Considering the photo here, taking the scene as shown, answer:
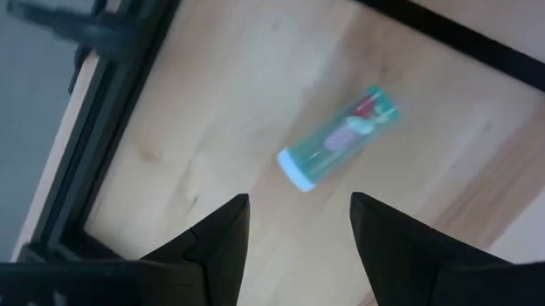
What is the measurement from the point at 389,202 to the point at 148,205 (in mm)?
157

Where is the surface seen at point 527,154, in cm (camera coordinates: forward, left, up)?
(14.6, -13.3, -0.1)

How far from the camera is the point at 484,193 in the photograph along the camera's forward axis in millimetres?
152

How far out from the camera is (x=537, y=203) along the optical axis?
148mm

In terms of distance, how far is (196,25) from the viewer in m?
0.171

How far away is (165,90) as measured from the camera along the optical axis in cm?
18.1

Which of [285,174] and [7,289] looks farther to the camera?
[285,174]

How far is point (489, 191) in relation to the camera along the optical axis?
15.2 centimetres

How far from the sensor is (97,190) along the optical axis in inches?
7.85

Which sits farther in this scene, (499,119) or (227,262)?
(499,119)

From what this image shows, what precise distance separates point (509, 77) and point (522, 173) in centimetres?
5.1

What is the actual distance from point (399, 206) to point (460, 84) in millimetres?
73

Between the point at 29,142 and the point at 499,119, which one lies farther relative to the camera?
the point at 29,142

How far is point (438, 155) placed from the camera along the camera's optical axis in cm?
15.4

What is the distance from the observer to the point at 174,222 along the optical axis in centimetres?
19.3

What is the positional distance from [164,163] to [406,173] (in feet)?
0.494

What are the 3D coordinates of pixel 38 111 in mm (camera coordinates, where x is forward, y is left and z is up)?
(225, 187, 34)
